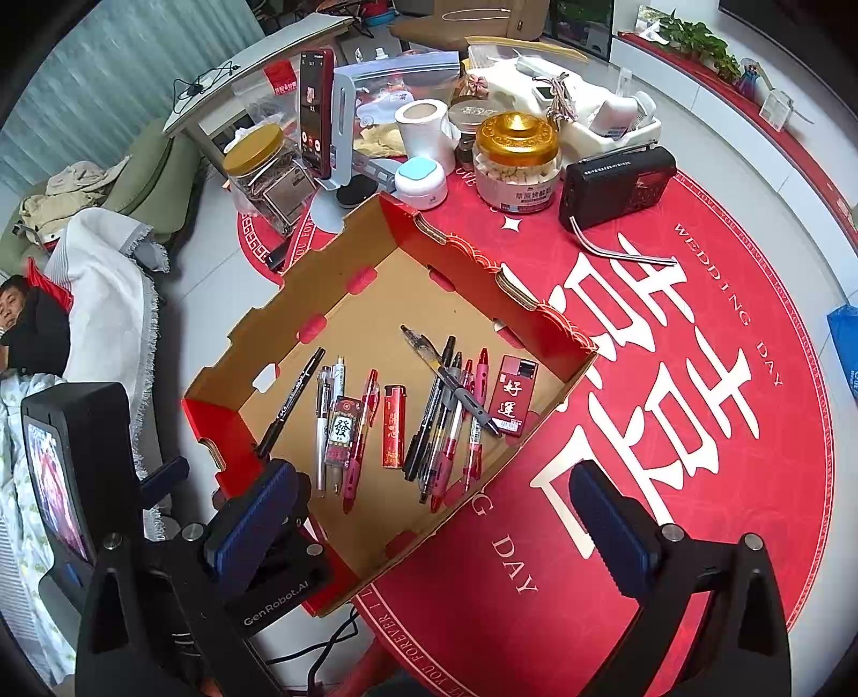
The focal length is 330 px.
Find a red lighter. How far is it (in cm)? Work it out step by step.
Position in the image: (394, 425)
Endpoints: (392, 469), (395, 385)
Apparent size = sqrt((395 - 392)**2 + (469 - 385)**2) = 84 px
Physical size ~ 7.8 cm
Distance from the camera = focal length * physical size / apparent size = 330 * 7.8 / 84 = 30.6 cm
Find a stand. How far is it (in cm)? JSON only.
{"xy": [342, 130], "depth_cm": 26.8}
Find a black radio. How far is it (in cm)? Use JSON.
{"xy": [616, 187], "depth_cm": 27.4}
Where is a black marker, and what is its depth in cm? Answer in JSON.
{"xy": [289, 402], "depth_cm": 33.2}
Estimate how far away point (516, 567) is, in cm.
25.4
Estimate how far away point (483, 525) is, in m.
0.27
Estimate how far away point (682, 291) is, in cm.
29.4
